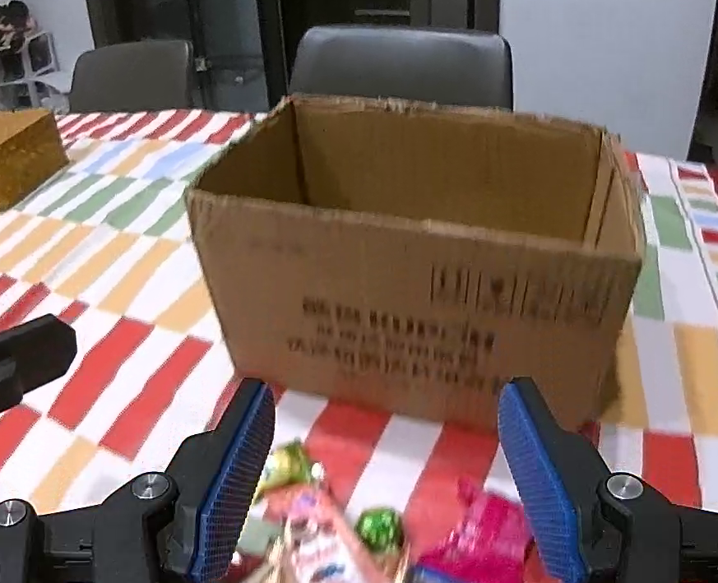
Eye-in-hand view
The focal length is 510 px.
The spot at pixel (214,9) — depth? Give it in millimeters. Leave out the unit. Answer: 1588
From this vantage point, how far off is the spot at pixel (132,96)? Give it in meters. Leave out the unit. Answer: 0.867
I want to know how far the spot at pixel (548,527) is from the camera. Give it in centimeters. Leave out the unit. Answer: 8.2
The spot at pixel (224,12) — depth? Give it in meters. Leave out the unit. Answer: 1.585
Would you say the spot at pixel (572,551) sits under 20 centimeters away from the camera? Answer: yes
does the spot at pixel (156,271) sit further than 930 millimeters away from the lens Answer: no
